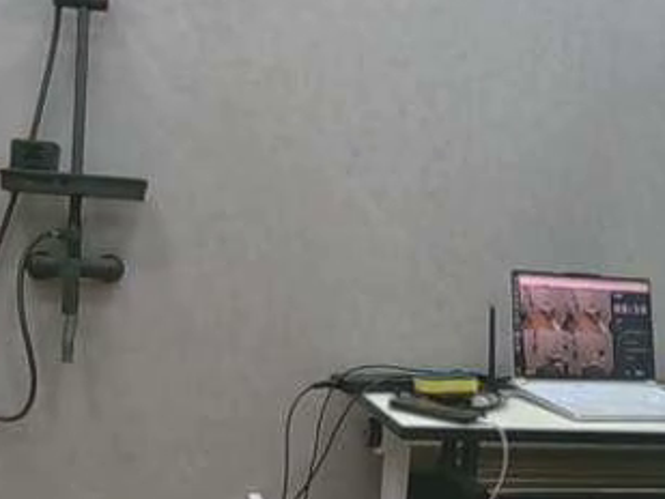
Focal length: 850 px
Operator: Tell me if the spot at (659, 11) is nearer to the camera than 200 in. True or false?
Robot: True.
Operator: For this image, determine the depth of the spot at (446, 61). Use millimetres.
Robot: Roughly 1939 mm from the viewpoint.
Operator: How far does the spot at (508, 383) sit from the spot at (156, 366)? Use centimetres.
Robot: approx 74.9 cm
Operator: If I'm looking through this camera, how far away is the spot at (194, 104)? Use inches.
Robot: Looks like 71.8 in.
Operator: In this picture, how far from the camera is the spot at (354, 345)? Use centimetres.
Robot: About 190.9 cm.
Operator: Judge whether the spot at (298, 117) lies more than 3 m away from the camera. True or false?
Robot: False.
